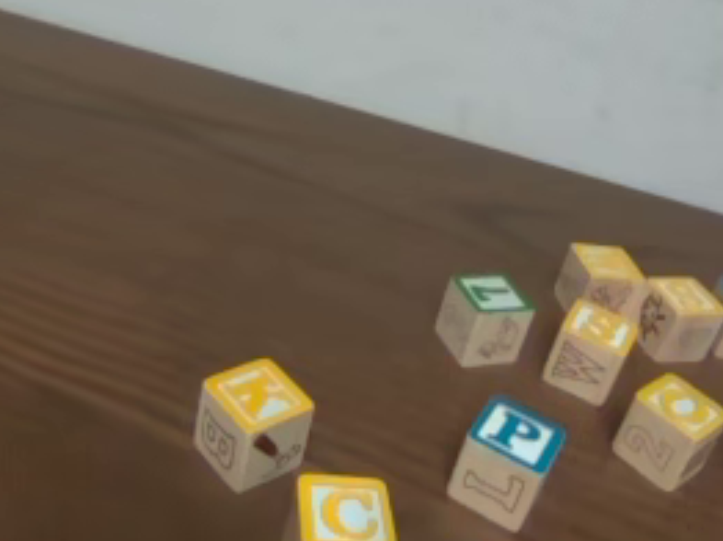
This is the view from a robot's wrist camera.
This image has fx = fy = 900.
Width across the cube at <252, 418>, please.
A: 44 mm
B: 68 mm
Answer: A: 44 mm
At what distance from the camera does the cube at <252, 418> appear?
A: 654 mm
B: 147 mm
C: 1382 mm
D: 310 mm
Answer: D: 310 mm
